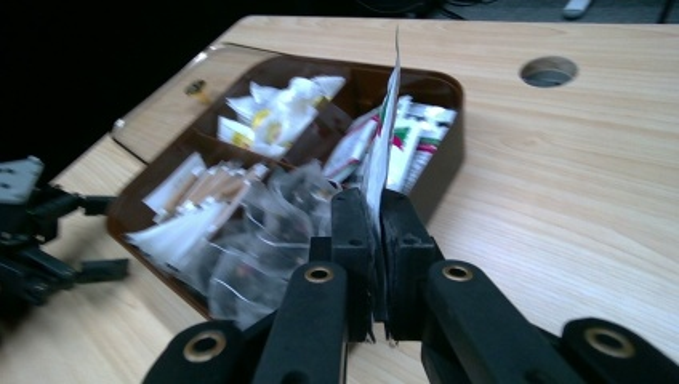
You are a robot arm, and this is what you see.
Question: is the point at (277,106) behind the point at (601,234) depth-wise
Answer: Yes

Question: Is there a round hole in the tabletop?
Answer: Yes, there is a round hole in the tabletop towards the upper right.

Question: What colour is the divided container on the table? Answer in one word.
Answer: Brown

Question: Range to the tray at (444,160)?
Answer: 26.2 centimeters

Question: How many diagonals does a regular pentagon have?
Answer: A regular pentagon has five diagonals.

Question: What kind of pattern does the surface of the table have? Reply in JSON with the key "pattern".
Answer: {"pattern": "wood grain"}

